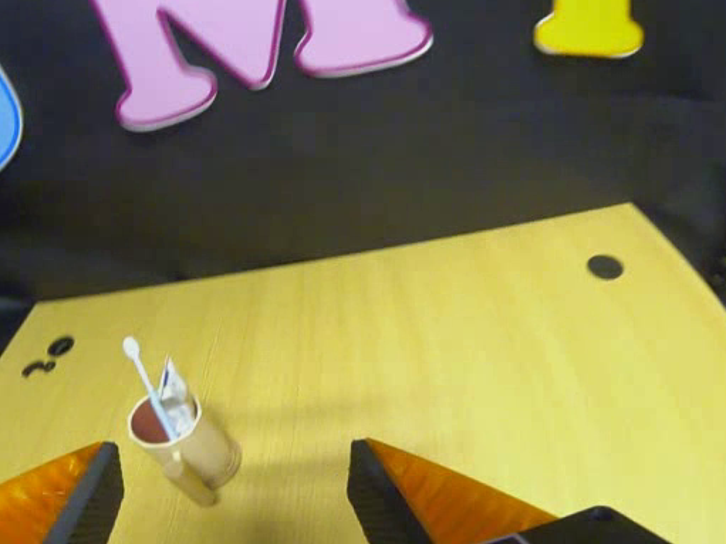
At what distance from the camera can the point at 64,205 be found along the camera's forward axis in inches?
19.86

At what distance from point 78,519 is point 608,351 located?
0.541 metres

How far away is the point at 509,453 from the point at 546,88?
18.37 inches

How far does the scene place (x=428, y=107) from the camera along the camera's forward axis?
0.500 metres

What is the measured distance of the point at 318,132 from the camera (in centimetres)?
50.0

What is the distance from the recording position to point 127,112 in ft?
1.366

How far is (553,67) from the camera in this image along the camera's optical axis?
0.483 meters

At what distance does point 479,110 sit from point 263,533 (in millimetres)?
571

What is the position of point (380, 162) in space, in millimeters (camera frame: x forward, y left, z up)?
(555, -26, 152)

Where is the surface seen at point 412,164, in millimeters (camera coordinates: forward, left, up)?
(565, -68, 151)

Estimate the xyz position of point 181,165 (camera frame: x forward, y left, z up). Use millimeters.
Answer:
(495, 211, 145)

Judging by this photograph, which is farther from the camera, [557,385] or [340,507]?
[557,385]

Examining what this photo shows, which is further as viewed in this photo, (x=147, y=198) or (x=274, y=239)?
(x=274, y=239)

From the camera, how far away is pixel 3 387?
54.6cm

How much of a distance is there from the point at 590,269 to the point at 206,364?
0.551m

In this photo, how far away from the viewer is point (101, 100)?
397 millimetres

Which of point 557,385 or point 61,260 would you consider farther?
point 61,260

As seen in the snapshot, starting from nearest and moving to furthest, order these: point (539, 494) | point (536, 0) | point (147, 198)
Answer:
1. point (539, 494)
2. point (536, 0)
3. point (147, 198)

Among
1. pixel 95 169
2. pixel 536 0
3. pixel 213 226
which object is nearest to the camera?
pixel 536 0

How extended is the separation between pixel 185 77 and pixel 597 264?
59.6cm

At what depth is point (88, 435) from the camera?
47.3 centimetres

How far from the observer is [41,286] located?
0.641 meters

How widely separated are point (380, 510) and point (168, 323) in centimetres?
60.8
